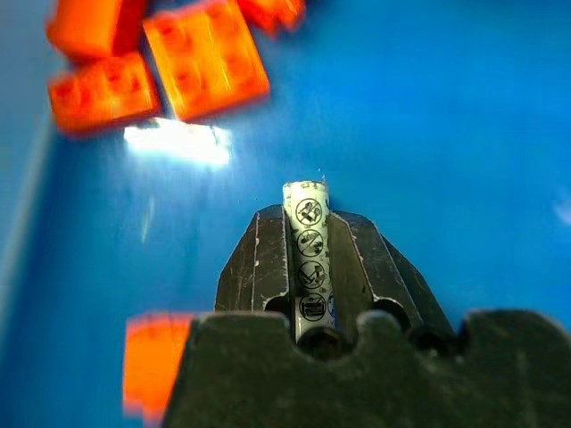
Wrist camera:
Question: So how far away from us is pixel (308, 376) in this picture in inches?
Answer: 2.0 inches

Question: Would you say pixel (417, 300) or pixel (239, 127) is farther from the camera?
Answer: pixel (239, 127)

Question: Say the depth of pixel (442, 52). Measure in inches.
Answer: 4.6 inches

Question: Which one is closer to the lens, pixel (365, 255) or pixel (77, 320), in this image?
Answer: pixel (365, 255)

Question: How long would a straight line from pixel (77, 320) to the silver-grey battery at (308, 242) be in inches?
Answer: 2.8 inches

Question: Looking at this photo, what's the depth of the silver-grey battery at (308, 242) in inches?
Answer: 4.1 inches

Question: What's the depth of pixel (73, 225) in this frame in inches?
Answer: 4.1 inches

